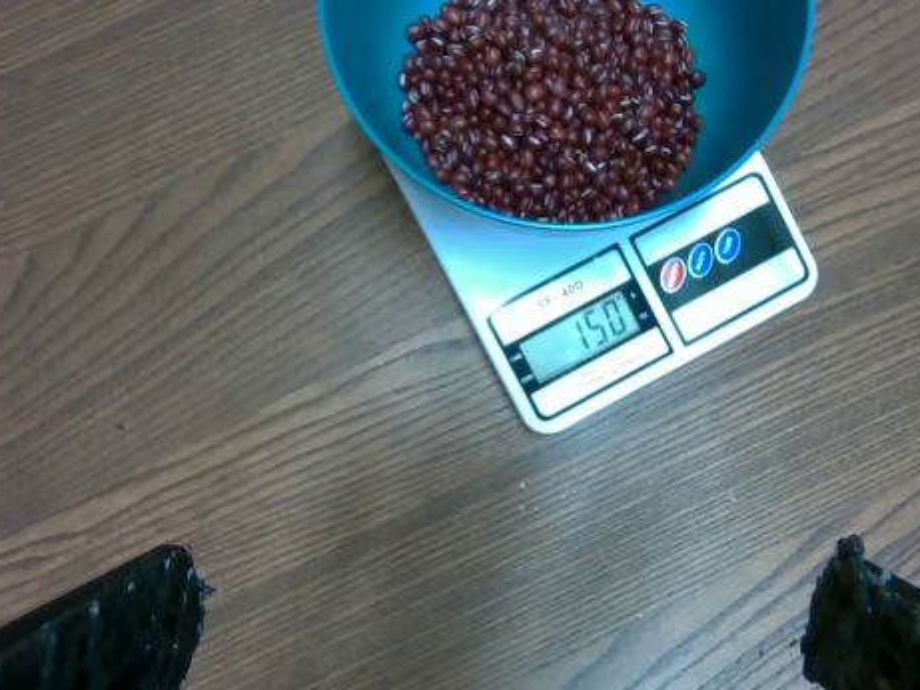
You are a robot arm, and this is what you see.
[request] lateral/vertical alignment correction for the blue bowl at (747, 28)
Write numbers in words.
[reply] Nine centimetres to the right / eight centimetres up
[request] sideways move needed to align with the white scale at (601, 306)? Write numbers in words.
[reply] Four centimetres to the right
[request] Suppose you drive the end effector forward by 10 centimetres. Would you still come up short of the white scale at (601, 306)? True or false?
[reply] True
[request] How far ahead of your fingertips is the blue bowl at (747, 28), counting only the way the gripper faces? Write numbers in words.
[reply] Twenty-one centimetres
